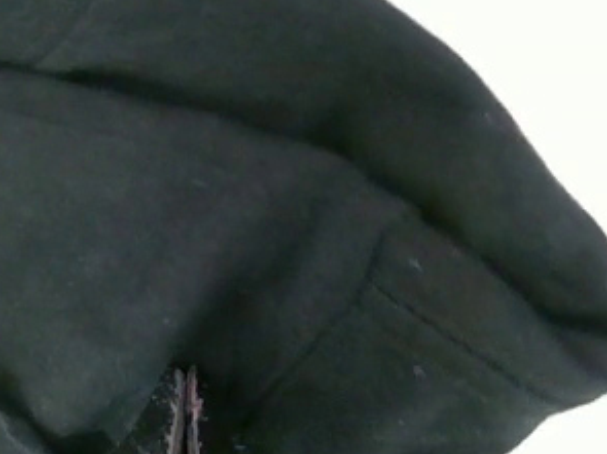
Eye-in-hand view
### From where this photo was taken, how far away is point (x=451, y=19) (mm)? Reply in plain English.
The camera is separated from point (x=451, y=19) by 124 mm.

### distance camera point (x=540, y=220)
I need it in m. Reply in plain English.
The estimated depth of point (x=540, y=220) from the camera is 0.13 m.

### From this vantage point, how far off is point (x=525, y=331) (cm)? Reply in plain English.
From the viewpoint of this photo, point (x=525, y=331) is 13 cm away.

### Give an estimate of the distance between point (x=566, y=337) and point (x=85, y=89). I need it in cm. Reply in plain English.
The distance from point (x=566, y=337) to point (x=85, y=89) is 9 cm.

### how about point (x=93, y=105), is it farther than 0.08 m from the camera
Yep.

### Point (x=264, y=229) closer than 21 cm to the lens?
Yep.

